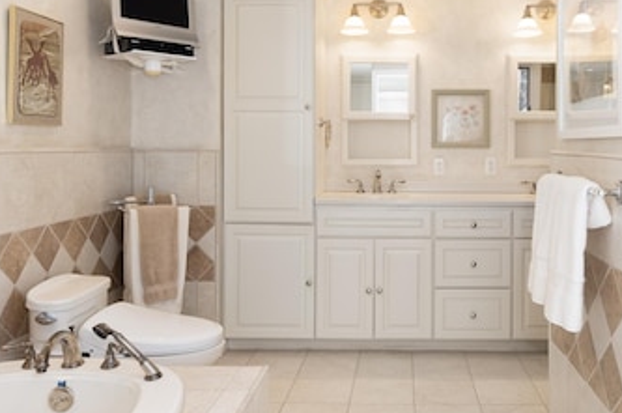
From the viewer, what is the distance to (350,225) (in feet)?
12.8

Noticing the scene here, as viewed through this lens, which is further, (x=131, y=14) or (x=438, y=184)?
(x=438, y=184)

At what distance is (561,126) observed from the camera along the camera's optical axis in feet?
7.87

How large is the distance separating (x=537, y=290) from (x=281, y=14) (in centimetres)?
240

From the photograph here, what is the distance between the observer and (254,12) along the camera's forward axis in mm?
3904

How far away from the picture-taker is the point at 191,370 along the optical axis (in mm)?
2238

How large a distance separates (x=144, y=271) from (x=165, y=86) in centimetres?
110

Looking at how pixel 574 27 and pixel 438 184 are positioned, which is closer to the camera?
pixel 574 27

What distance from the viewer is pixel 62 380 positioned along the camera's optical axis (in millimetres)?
2080

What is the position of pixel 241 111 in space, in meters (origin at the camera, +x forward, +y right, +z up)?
(3.94, -0.39, 0.55)

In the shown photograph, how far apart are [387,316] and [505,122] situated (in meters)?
1.51

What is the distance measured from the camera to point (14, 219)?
9.08 feet

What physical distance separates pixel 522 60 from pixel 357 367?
2.22 m

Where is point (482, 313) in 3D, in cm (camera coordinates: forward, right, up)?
(383, 102, -63)

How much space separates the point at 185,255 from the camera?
3721 millimetres

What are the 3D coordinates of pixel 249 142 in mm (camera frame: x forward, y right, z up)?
(3939, -347, 368)

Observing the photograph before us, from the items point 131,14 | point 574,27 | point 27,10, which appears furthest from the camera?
point 131,14

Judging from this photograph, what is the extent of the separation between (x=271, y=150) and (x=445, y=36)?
1423mm

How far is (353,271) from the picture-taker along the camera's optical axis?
392 centimetres

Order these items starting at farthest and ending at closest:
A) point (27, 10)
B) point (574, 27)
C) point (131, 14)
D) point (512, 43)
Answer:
point (512, 43), point (131, 14), point (27, 10), point (574, 27)

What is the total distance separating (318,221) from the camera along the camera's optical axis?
3.93 meters

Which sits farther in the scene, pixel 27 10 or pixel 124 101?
pixel 124 101

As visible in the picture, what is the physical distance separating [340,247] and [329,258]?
9cm
